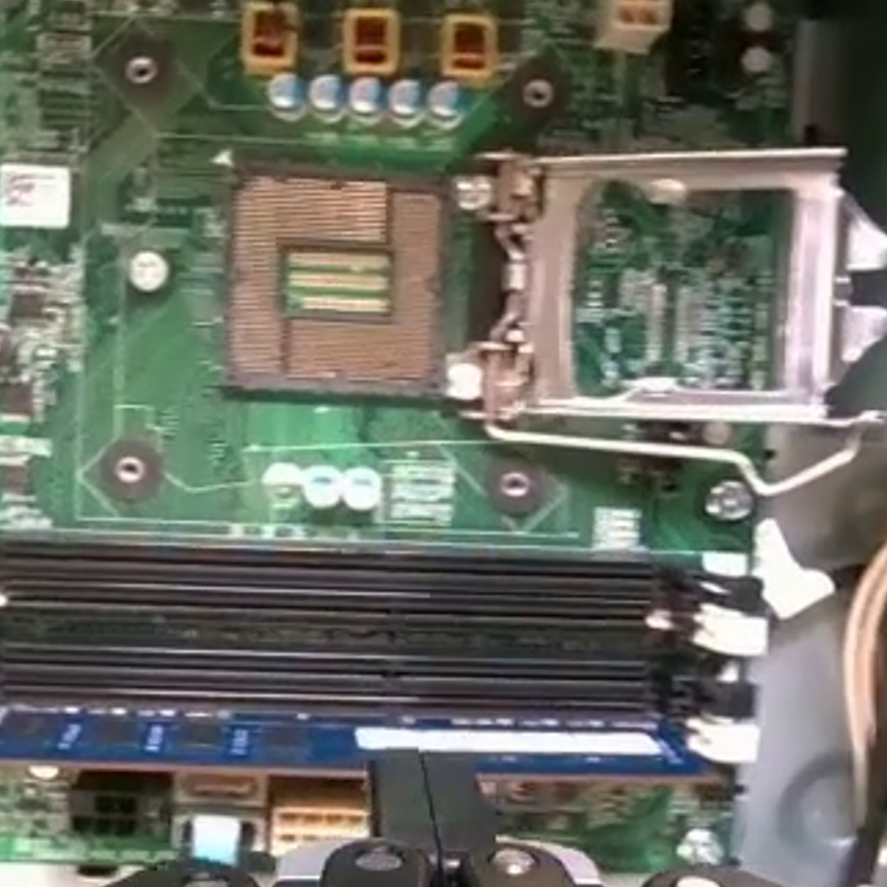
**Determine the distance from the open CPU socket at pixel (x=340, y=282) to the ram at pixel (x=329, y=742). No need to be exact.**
9 cm.

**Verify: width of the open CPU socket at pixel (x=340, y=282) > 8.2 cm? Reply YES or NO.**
NO.

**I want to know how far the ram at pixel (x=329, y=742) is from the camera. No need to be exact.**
20 cm.

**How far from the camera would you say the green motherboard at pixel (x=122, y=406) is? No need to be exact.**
21 cm.

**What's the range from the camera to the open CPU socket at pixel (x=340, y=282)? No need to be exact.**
21 cm.

